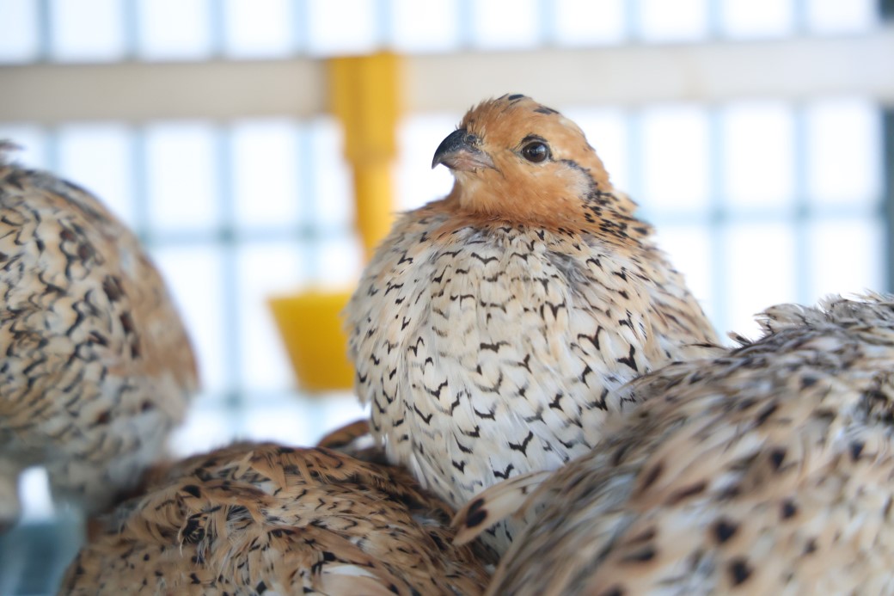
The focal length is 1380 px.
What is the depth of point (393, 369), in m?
0.373
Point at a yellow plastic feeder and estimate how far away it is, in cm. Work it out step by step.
Pixel: (374, 217)
Endpoints: (309, 391), (382, 52)
Size in pixels = √((382 - 309)² + (391 - 52)²) = 347 px
Real size ≈ 14.0 cm
Distance = focal length · real size / size in pixels = 1380 · 14.0 / 347 = 55.7 cm
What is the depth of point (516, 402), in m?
0.358
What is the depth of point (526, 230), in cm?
38.5
